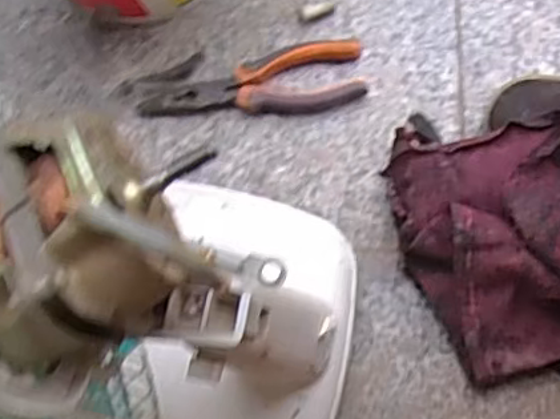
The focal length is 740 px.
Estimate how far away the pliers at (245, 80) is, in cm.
60.0
